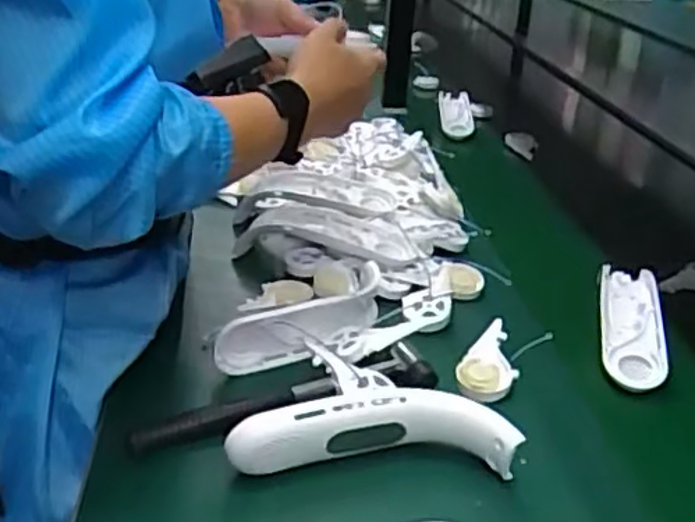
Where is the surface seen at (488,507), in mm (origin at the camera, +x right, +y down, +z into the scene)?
(96, 169, 558)

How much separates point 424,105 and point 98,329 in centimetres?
110.6

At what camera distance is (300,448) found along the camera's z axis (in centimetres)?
55.7

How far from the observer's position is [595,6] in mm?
2716

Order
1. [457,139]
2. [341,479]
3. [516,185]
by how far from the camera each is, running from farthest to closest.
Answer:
[457,139] → [516,185] → [341,479]

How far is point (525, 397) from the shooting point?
0.66 m

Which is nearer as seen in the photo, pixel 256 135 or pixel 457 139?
pixel 256 135

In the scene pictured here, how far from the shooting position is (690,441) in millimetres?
656

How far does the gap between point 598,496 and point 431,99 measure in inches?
43.36

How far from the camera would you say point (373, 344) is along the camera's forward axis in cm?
68.1

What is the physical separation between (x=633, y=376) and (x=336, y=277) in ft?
0.96

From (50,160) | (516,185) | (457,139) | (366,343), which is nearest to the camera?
(50,160)

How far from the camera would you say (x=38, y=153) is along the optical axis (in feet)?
1.38

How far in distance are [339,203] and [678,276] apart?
1.223 ft

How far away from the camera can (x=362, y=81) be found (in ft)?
2.21

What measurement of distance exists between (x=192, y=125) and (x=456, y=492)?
0.31 m

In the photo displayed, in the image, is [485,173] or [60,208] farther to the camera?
[485,173]

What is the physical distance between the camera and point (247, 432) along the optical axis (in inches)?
21.27

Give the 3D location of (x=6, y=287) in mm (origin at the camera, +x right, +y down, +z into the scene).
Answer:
(-254, 20, 570)

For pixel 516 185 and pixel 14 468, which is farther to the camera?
pixel 516 185

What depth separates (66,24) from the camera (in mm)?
416

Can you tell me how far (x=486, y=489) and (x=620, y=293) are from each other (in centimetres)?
30.5

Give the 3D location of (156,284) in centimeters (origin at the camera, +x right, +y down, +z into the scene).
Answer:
(-16.3, 2.0, 66.1)
